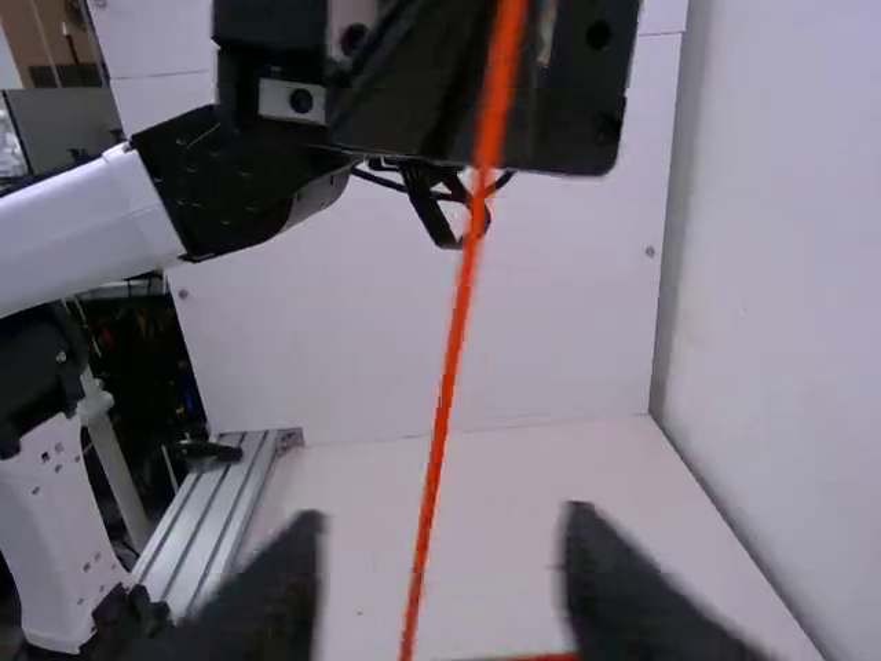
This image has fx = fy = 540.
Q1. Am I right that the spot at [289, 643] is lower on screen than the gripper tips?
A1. yes

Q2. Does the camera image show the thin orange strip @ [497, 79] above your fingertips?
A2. yes

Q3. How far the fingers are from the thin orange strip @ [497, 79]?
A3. 8.1 centimeters

